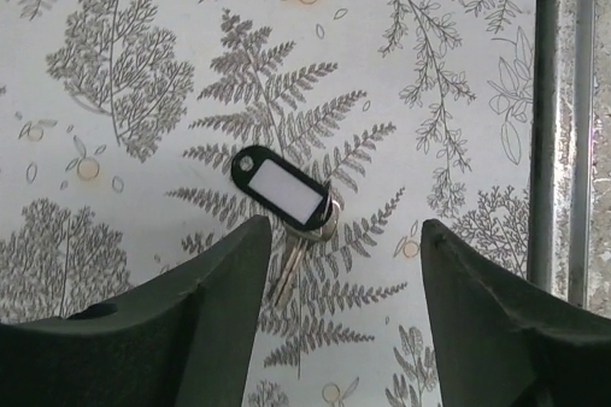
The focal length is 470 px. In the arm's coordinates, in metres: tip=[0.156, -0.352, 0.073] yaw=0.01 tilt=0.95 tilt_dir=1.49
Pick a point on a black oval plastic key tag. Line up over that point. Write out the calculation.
Black oval plastic key tag: at (274, 182)
Spot straight below the gripper: (325, 221)
Offset right in the image ≈ -0.022 m
Offset up in the image ≈ 0.016 m
Image right, in the arm's axes = (cos(yaw), sin(yaw)) = (cos(0.01), sin(0.01)) = (1.000, 0.010)
Image up, in the arm's axes = (-sin(yaw), cos(yaw)) = (-0.010, 1.000)
Move = offset right × image right + offset up × image up = -0.022 × (1.000, 0.010) + 0.016 × (-0.010, 1.000) = (-0.022, 0.016) m
Target = tip + move = (0.156, -0.352) + (-0.022, 0.016) = (0.134, -0.336) m
Distance to move = √((-0.022)² + 0.016²) = 0.027 m
Lined up to begin with (within 0.02 m)? 0.027 ≥ 0.02, so no
